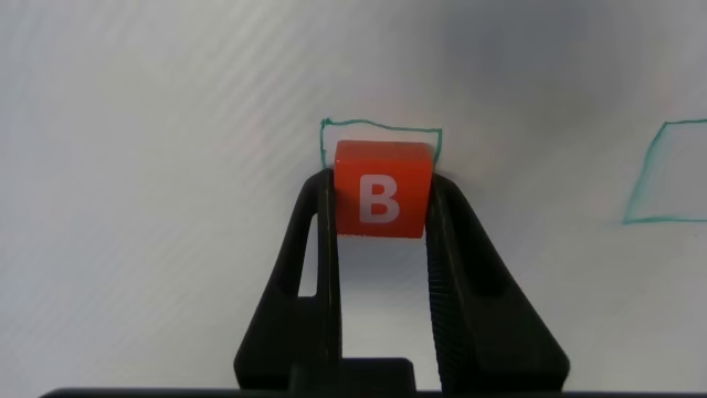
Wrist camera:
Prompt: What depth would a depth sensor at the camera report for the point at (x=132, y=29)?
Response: 10.6 cm.

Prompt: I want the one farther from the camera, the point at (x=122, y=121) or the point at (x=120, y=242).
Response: The point at (x=120, y=242).

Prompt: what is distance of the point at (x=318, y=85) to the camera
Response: 11.2 cm.

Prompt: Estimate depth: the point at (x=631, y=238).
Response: 13.6 cm.

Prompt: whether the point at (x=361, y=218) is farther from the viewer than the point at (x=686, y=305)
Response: No.

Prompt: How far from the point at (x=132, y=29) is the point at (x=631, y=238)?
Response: 18.9 cm.

